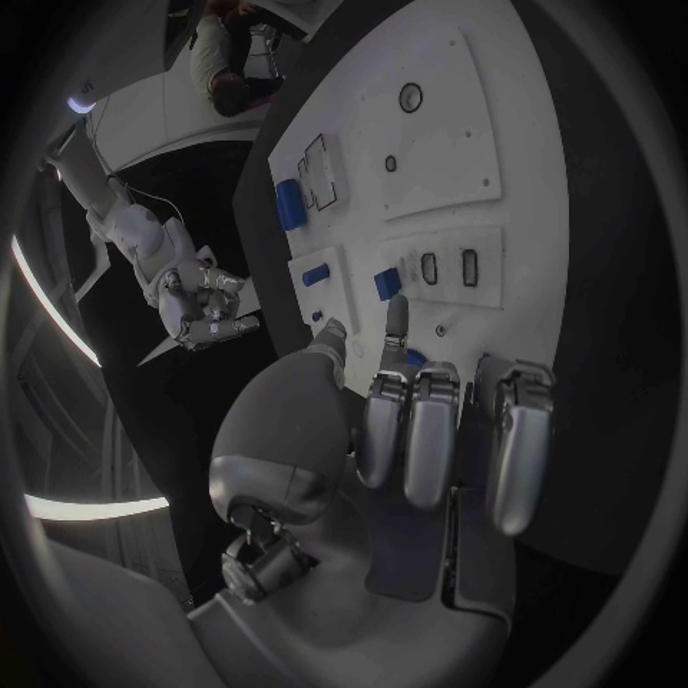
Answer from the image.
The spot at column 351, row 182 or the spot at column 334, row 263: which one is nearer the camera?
the spot at column 351, row 182
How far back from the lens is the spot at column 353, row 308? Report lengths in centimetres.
25.8 cm
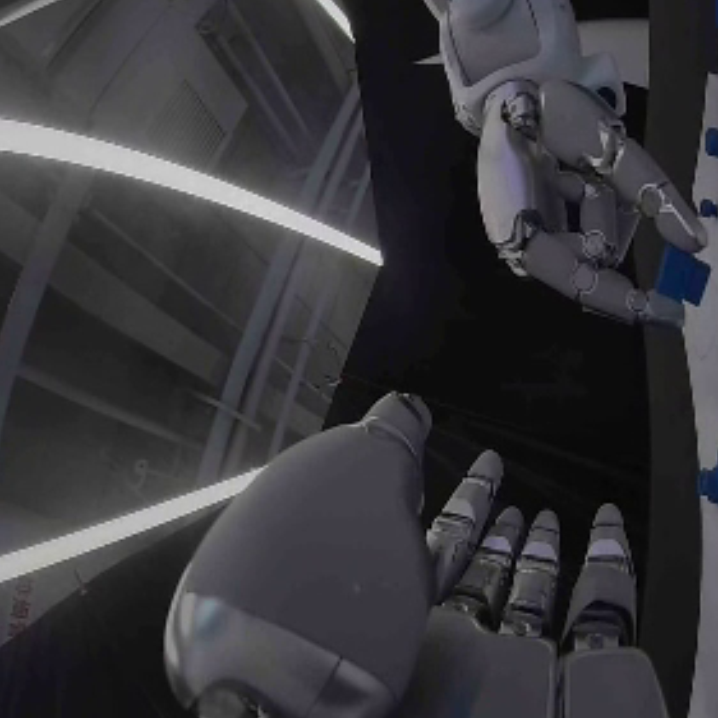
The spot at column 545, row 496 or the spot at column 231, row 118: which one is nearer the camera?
the spot at column 545, row 496
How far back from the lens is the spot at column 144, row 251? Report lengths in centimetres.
195.9 cm
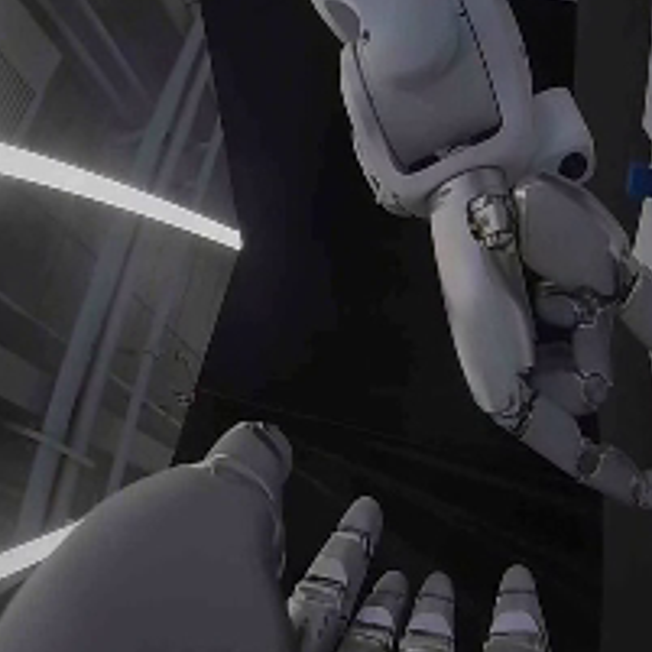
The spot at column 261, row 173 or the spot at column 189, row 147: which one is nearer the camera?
the spot at column 261, row 173
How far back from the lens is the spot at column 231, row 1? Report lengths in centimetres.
133.7 cm
